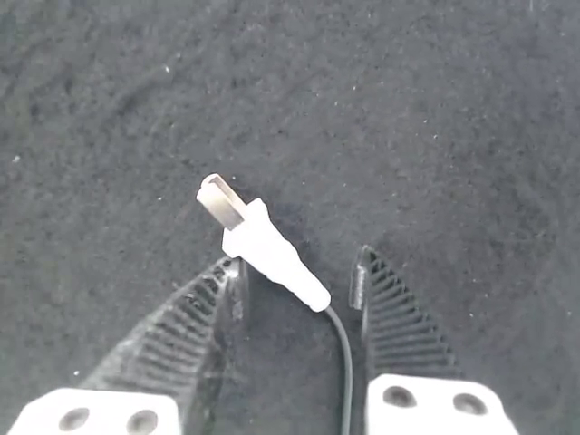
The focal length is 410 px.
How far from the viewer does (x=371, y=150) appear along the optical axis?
5.32 inches

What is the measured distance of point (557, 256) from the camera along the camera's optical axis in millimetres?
144

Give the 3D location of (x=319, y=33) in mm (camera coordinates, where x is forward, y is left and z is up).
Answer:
(131, -11, 57)

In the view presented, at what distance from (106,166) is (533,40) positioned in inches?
5.76

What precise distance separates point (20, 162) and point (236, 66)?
0.231 feet

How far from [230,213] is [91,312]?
2.21 inches

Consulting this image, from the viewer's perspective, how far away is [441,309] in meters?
0.140

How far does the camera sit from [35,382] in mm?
126

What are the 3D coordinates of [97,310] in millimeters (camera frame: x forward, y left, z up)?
(127, 58, -31)

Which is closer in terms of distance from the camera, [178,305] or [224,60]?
[178,305]

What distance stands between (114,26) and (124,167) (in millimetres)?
42

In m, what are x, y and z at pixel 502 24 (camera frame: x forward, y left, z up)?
(0.139, -0.073, 0.063)

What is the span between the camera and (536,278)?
144 millimetres

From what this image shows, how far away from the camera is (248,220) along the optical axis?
11.3 cm

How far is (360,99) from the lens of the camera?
134 millimetres

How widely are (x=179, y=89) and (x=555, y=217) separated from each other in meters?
0.133

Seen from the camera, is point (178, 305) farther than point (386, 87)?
No

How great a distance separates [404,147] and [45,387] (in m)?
0.136

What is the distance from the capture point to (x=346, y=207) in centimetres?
13.5

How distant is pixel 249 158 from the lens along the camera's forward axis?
130 millimetres
